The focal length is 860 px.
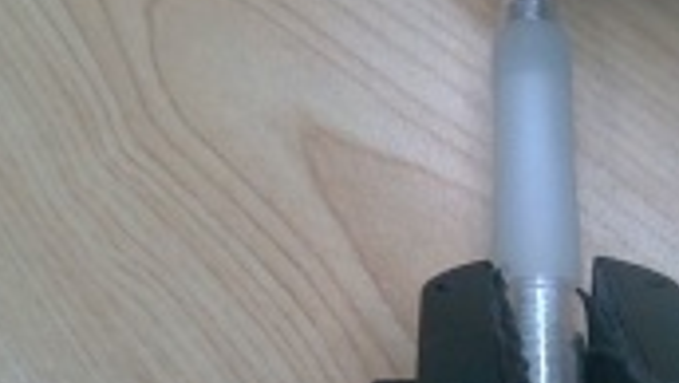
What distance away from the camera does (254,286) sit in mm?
127

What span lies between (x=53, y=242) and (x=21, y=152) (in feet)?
0.061

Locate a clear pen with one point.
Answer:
(534, 108)

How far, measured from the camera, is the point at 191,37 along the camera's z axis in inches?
5.97

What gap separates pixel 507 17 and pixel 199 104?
2.00 inches

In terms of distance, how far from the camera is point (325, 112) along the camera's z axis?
0.138m

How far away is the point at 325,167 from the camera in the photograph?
0.437 feet

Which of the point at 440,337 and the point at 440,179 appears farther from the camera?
the point at 440,179

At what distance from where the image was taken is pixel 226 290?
0.128 meters

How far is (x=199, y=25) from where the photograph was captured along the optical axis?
5.99 inches

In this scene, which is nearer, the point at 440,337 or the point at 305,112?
the point at 440,337

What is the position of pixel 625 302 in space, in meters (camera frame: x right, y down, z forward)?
(0.029, 0.011, 0.083)

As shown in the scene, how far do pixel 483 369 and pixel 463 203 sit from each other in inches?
1.89

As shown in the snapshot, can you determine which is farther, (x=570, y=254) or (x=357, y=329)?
(x=357, y=329)

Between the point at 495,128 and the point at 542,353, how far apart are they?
0.132 ft

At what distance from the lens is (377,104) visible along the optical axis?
0.136 m

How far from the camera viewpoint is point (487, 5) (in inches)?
5.48

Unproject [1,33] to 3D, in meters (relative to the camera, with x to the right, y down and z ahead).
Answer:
(-0.057, -0.027, 0.163)
